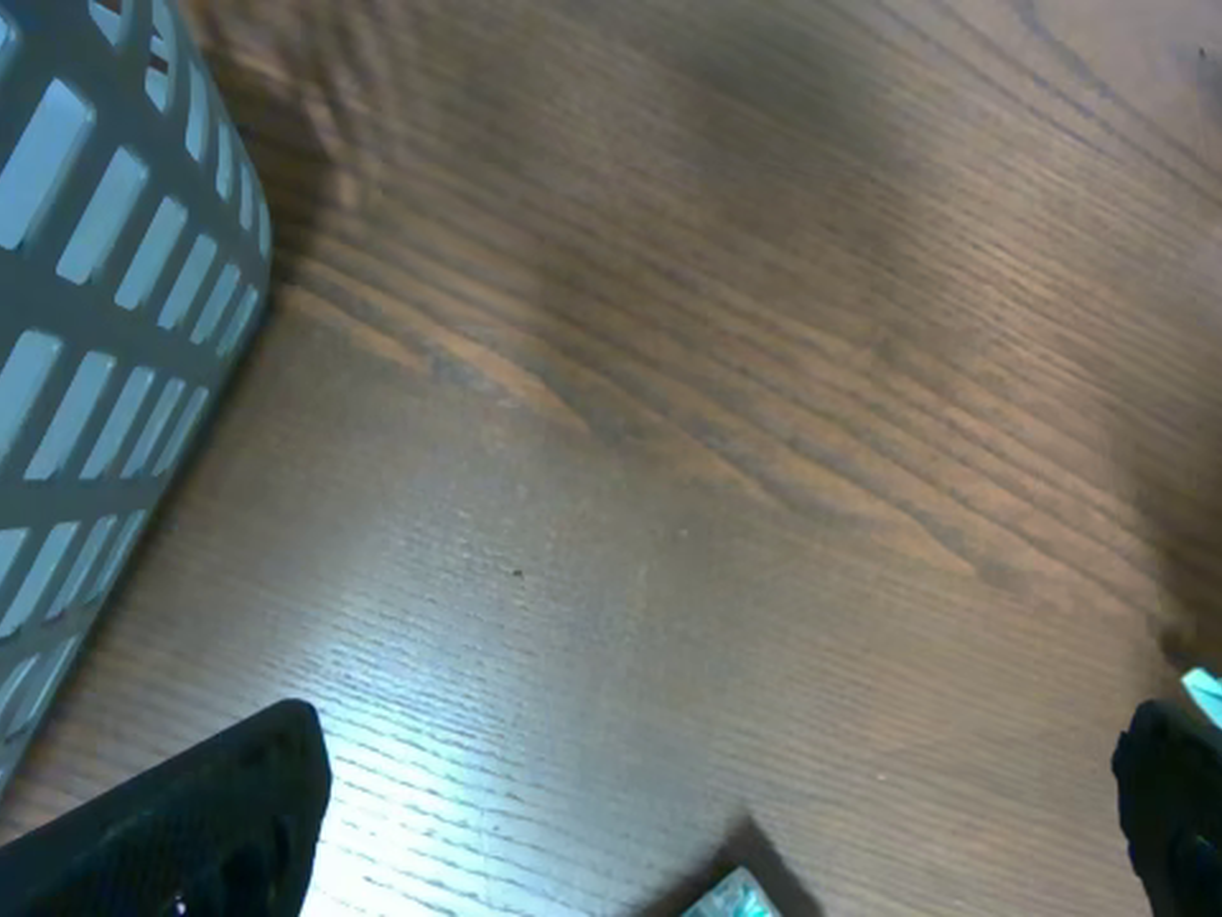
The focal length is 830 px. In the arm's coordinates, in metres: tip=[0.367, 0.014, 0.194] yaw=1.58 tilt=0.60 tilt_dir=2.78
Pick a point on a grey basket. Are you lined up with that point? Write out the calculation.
Grey basket: pixel (82, 225)
Going straight down, the gripper lands at: (573, 606)
Offset right in the image ≈ -0.092 m
Offset up in the image ≈ 0.074 m
Image right, in the arm's axes = (cos(yaw), sin(yaw)) = (cos(1.58), sin(1.58)) = (-0.009, 1.000)
Image up, in the arm's axes = (-sin(yaw), cos(yaw)) = (-1.000, -0.009)
Move = offset right × image right + offset up × image up = -0.092 × (-0.009, 1.000) + 0.074 × (-1.000, -0.009) = (-0.073, -0.093) m
Target = tip + move = (0.367, 0.014) + (-0.073, -0.093) = (0.294, -0.079) m
Length of the move = √((-0.073)² + (-0.093)²) = 0.118 m
Lined up (within 0.02 m)? 0.118 ≥ 0.02, so no
